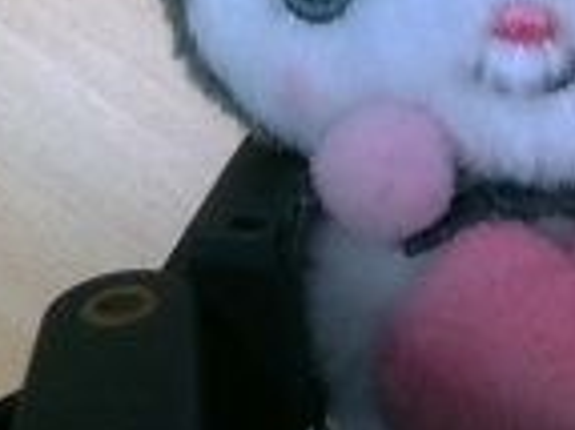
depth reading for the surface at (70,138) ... 22 cm.
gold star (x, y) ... Not in the image.
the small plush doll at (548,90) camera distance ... 6 cm.
